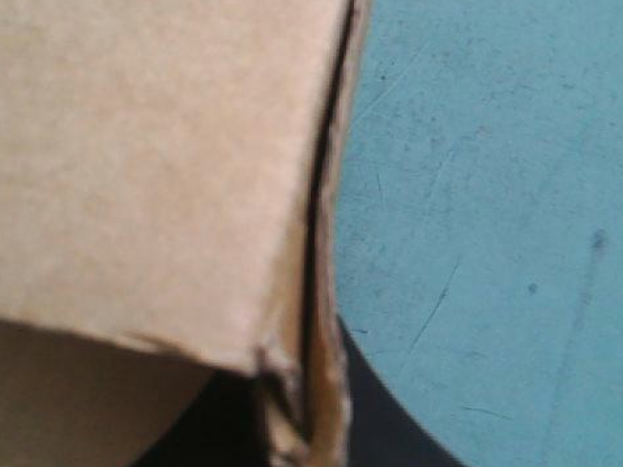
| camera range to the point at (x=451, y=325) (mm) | 269 |
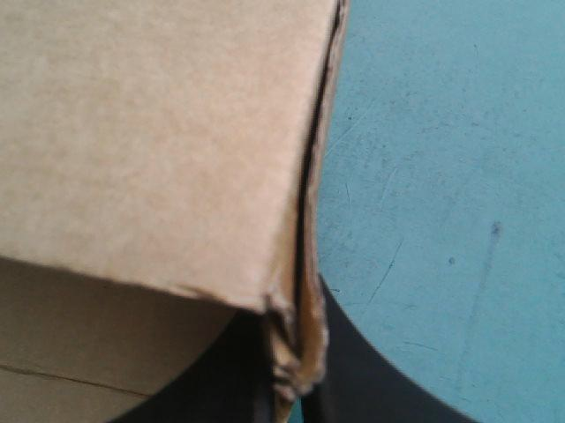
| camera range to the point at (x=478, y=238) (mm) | 276 |
